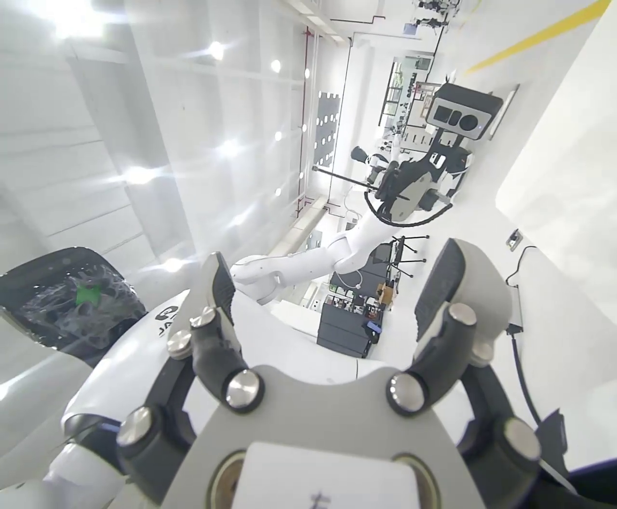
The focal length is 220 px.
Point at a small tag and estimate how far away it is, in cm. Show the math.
Location: (279, 476)
Opposite edges: (240, 475), (414, 475)
Span in pixels = 414 - 240 = 174 px
True span ≈ 3.7 cm
Distance from the camera = focal length * true span / span in pixels = 220 * 3.7 / 174 = 4.7 cm
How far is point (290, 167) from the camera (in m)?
7.388
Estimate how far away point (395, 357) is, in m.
3.139
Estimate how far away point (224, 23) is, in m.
4.370
